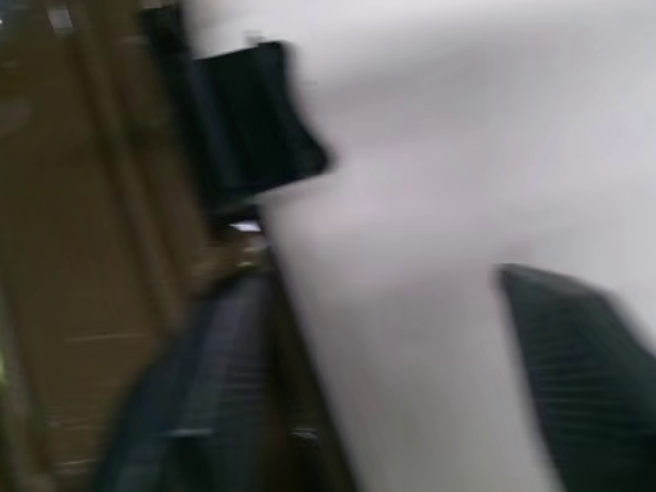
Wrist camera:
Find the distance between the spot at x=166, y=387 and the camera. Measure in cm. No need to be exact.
6 cm
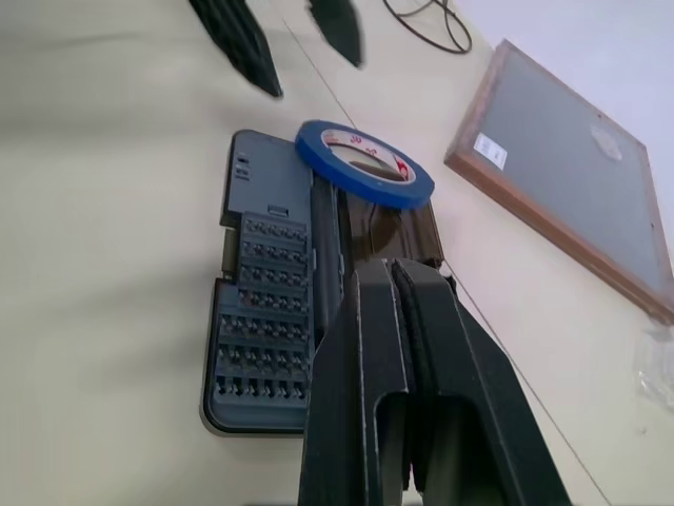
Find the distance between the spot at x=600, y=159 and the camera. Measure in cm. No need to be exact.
55 cm
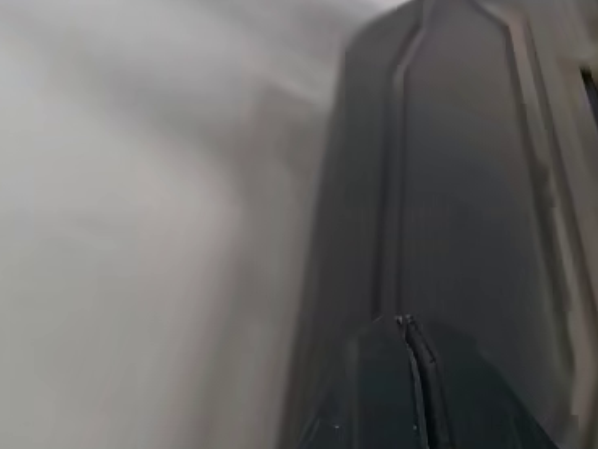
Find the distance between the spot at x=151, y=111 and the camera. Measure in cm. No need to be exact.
21 cm
